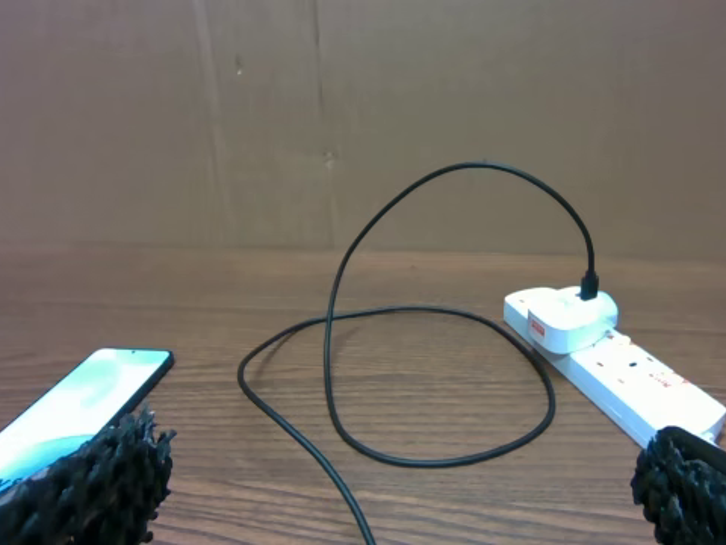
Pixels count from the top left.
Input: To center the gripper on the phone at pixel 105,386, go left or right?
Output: left
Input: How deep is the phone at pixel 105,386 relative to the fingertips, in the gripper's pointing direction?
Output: 241 mm
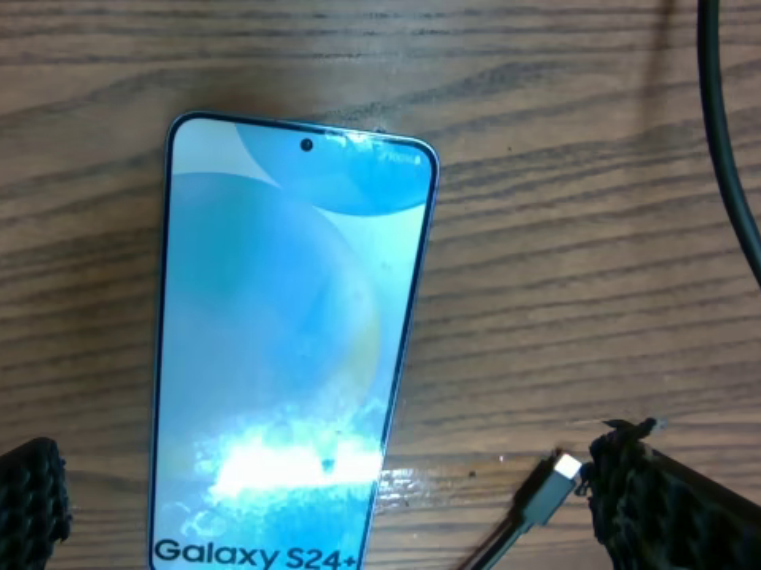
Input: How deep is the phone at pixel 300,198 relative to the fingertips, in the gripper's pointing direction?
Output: 69 mm
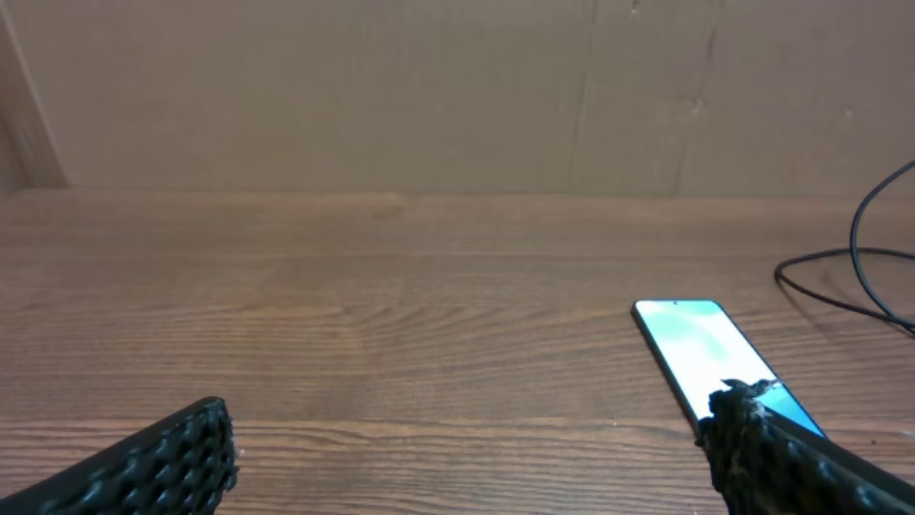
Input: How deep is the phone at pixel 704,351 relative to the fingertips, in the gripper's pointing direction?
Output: 211 mm
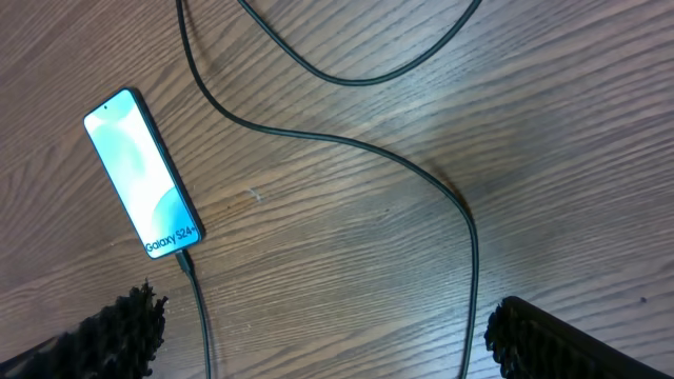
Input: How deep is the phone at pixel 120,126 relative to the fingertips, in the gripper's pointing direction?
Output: 242 mm
